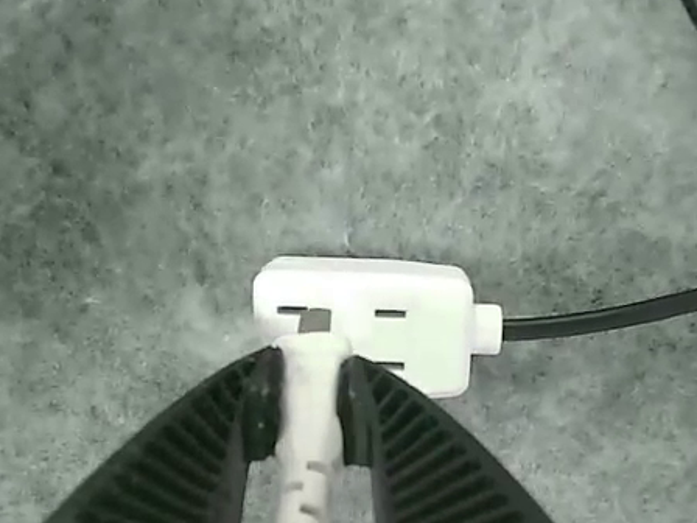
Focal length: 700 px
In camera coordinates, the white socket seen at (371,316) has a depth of 161 mm.
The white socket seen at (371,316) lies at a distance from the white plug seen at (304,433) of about 41 mm.
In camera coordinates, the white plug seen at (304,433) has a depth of 127 mm.
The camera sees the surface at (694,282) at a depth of 177 mm.
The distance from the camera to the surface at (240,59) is 169 mm.
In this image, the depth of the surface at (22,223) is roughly 174 mm.
